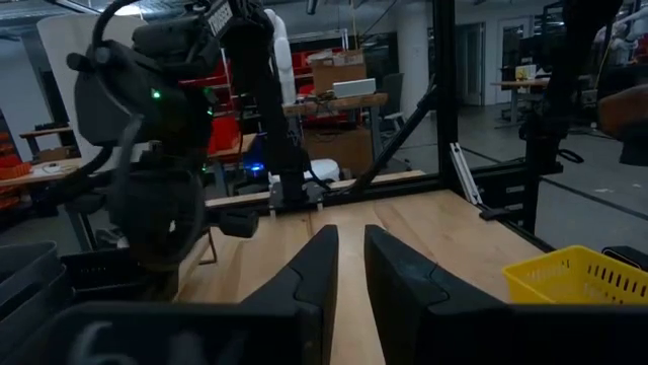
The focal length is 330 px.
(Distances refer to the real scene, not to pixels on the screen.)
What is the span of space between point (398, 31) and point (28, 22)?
4.552 m

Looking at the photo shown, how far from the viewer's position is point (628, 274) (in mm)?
317

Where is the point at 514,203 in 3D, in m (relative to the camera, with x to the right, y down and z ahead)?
(0.457, 0.043, 0.791)

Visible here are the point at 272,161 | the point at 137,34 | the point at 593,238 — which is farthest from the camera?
the point at 593,238

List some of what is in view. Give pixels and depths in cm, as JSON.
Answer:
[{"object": "yellow basket", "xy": [582, 273], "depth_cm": 36.0}]

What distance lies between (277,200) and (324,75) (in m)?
1.882

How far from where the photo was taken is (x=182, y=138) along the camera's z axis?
30.8 cm

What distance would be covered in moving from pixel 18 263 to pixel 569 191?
344.7cm

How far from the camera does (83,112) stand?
0.242m

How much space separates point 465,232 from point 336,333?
312mm

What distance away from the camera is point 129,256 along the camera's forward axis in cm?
37.5

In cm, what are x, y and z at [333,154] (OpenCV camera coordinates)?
(5.5, -24.3, 258.0)

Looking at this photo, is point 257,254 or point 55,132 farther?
point 55,132

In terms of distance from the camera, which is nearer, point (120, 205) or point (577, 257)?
point (120, 205)

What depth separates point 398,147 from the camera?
2.555 ft

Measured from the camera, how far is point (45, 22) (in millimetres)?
497

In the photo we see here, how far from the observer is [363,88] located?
225.0cm

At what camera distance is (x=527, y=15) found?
14.570ft
